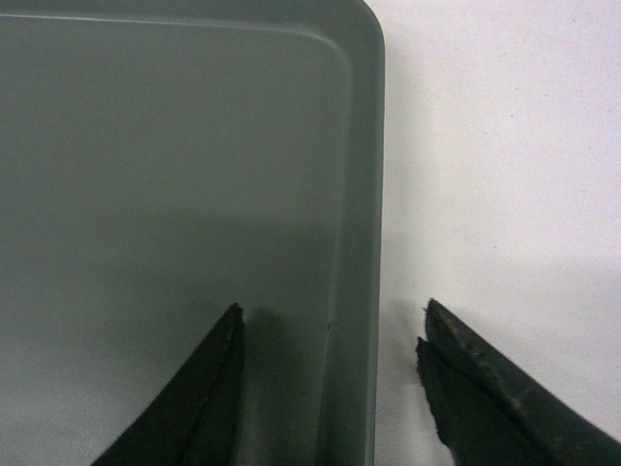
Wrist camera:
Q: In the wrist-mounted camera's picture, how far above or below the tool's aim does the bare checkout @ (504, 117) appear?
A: 1.2 inches up
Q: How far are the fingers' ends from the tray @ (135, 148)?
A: 3.0 inches
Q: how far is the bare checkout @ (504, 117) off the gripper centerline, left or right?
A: 2.4 inches to the right
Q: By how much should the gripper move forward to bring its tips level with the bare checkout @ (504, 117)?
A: 2.4 inches
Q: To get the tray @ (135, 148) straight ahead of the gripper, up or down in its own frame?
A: up
